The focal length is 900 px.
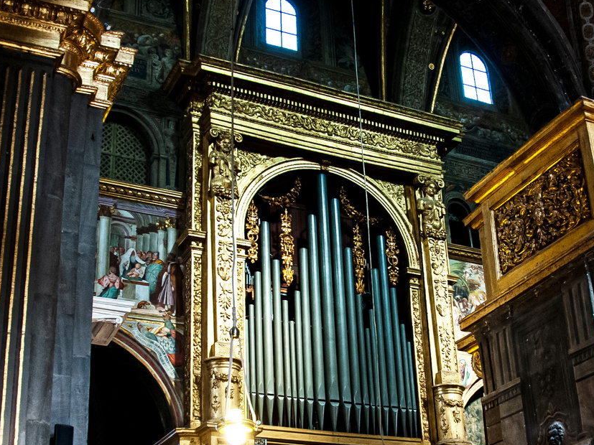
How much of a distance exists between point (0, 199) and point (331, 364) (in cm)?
766

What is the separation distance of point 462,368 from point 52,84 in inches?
359

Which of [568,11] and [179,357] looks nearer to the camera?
[568,11]

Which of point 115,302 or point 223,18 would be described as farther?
point 223,18

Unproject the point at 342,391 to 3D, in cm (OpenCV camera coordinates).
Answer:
(68, 251, 1322)

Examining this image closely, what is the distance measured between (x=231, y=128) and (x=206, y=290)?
2.34 metres

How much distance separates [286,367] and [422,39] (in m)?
6.64

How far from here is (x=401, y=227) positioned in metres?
14.9

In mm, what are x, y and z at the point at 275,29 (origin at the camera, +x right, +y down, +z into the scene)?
(-378, -3403, 16293)

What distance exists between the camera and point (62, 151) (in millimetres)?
6989

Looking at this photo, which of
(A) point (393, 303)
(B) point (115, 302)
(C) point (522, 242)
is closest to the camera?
(C) point (522, 242)

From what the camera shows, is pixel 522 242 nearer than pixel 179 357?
Yes

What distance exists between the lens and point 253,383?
12.7 meters

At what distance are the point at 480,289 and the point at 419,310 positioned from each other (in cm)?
158

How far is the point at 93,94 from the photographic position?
7604 millimetres

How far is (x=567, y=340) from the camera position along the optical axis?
7.82 meters

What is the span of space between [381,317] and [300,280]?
143 centimetres

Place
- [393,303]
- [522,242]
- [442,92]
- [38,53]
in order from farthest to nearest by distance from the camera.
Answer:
[442,92] > [393,303] > [522,242] > [38,53]

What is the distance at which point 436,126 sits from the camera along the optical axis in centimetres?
1540

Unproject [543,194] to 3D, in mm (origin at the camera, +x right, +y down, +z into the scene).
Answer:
(2371, -264, 8676)

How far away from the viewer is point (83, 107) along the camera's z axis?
24.6ft

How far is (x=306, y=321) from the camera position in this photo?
13498mm

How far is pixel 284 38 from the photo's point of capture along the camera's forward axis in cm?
1635
